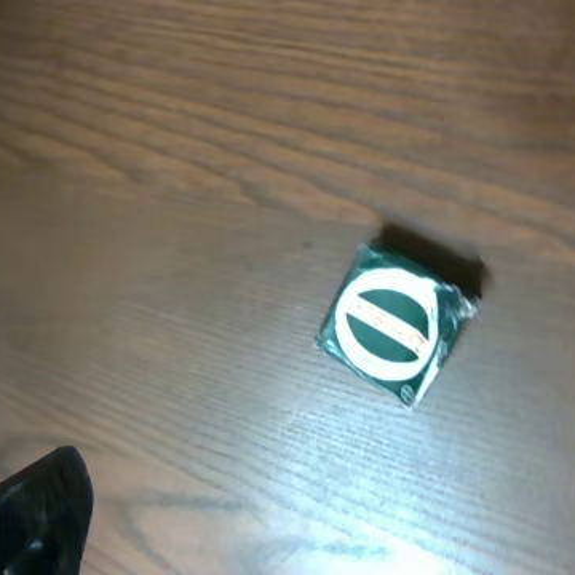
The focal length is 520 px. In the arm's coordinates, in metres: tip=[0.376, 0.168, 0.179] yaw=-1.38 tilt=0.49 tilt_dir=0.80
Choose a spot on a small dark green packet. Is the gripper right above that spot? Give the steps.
Small dark green packet: pixel (400, 312)
Where the gripper would land: (436, 350)
Offset right in the image ≈ -0.018 m
Offset up in the image ≈ 0.018 m
Image right, in the arm's axes = (cos(yaw), sin(yaw)) = (cos(-1.38), sin(-1.38)) = (0.190, -0.982)
Image up, in the arm's axes = (-sin(yaw), cos(yaw)) = (0.982, 0.190)
Move = offset right × image right + offset up × image up = -0.018 × (0.190, -0.982) + 0.018 × (0.982, 0.190) = (0.014, 0.021) m
Target = tip + move = (0.376, 0.168) + (0.014, 0.021) = (0.390, 0.189) m
Distance to move = √(0.014² + 0.021²) = 0.025 m
Lined up (within 0.02 m)? 0.025 ≥ 0.02, so no
